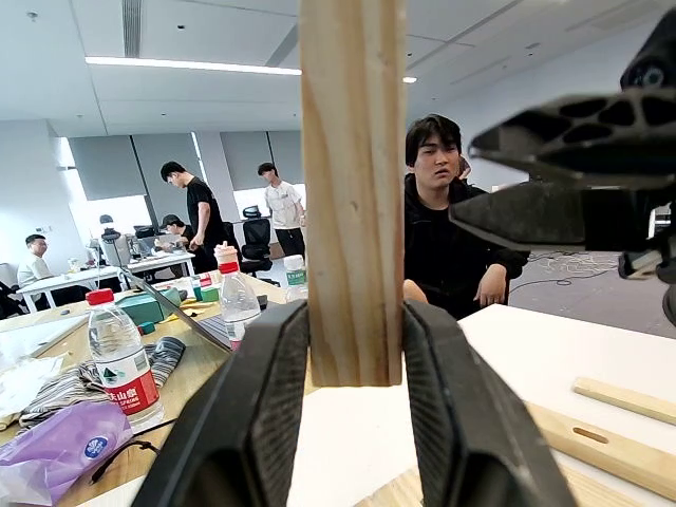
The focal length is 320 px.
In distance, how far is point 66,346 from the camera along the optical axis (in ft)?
3.20

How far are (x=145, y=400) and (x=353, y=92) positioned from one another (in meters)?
0.56

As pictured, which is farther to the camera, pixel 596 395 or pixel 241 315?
pixel 241 315

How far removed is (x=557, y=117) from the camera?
0.338 ft

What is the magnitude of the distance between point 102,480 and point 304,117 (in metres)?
0.53

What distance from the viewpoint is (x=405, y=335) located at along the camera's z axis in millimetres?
92

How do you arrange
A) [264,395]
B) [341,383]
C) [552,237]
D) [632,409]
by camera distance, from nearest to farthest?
[264,395] → [341,383] → [552,237] → [632,409]

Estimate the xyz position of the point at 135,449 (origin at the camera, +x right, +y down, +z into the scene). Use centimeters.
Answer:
(-29.7, 23.7, 44.5)

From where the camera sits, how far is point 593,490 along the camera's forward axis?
0.27 metres

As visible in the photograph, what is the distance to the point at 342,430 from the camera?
1.318 feet

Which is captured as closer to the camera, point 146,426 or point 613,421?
point 613,421

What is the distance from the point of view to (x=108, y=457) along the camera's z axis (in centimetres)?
42.2

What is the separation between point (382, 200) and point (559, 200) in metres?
0.10

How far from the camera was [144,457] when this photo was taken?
1.394 feet

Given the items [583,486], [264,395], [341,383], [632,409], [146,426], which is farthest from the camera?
[146,426]

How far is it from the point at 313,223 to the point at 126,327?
0.52 meters

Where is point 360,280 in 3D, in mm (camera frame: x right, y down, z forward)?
(4, 0, 94)

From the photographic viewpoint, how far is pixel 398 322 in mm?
96

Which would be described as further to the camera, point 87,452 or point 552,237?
point 87,452

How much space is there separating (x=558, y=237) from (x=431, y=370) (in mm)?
109

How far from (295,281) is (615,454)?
0.53 m

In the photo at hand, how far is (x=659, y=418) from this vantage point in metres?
0.33

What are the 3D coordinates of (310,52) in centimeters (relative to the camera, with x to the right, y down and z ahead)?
(-1.0, -6.1, 8.6)
